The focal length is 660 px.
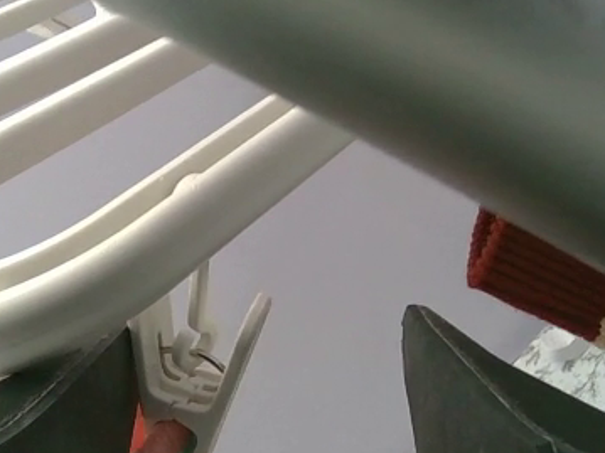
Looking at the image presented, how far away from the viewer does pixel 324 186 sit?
0.637 m

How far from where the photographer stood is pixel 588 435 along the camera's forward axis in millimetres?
78

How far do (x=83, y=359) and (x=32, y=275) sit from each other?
0.016 metres

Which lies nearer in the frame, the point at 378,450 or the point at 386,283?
the point at 386,283

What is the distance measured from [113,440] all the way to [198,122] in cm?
51.2

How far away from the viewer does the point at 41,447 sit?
0.275 feet

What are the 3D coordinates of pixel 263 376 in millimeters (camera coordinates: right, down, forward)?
(-44, 168, 737)

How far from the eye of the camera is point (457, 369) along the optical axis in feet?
0.348

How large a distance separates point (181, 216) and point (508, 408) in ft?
0.193

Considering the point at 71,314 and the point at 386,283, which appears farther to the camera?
the point at 386,283

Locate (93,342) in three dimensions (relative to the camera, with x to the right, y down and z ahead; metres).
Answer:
(-0.035, 0.020, 0.110)

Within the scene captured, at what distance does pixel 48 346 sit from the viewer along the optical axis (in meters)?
0.103

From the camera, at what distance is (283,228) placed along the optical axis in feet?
2.151

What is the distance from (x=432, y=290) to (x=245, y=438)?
0.289 metres

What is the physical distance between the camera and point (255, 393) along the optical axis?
2.454ft

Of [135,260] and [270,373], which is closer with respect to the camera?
[135,260]

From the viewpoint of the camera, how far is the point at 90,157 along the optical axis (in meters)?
0.621

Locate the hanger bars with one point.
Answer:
(42,266)
